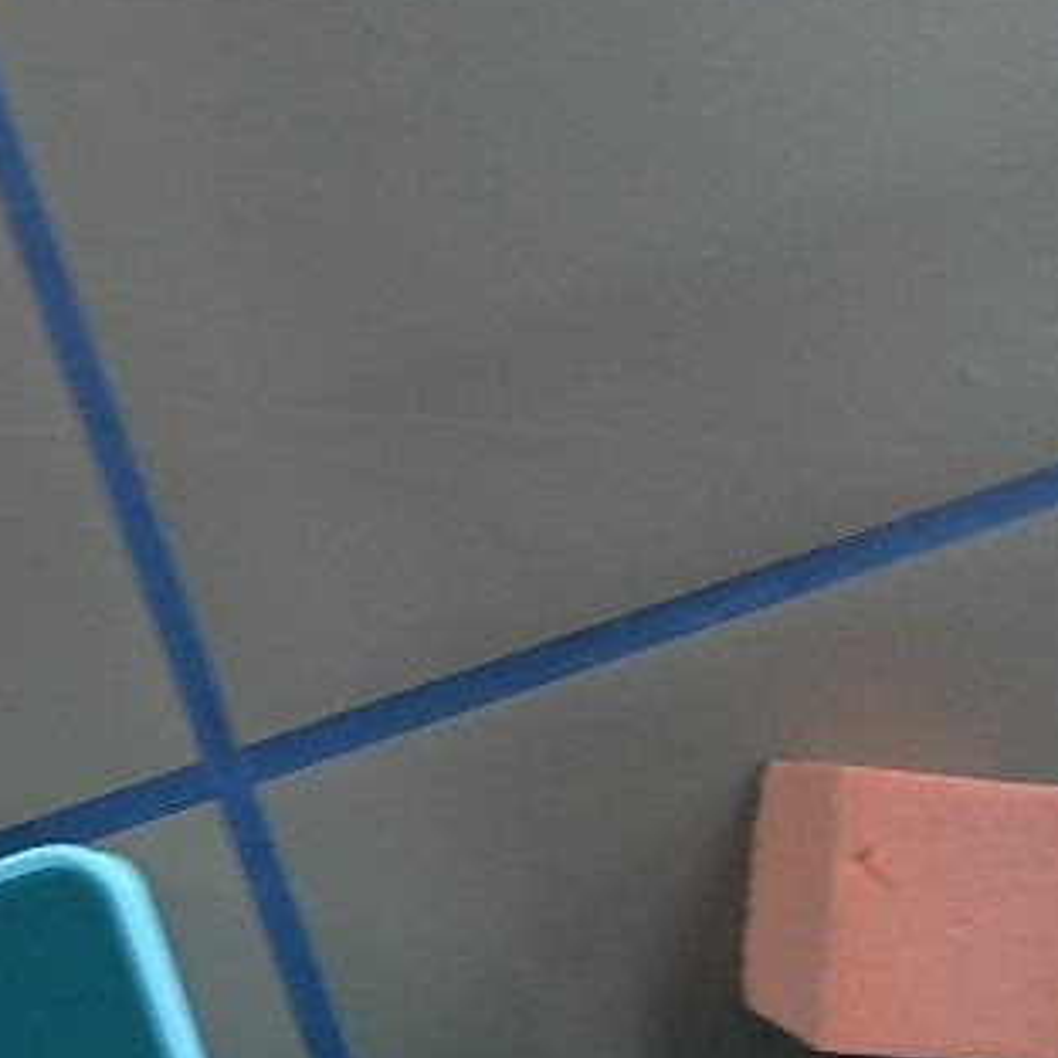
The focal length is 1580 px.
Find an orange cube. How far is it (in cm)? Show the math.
Position in the image: (930, 913)
Edge pixels: (927, 1056), (947, 778)
Size in pixels = √((947 − 927)² + (1056 − 778)²) = 279 px
True size ≈ 5.9 cm
Distance = focal length × true size ÷ size in pixels = 1580 × 5.9 ÷ 279 = 33.4 cm
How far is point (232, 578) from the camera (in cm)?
38.8
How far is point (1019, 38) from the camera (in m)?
0.390
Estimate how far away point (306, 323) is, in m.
0.388
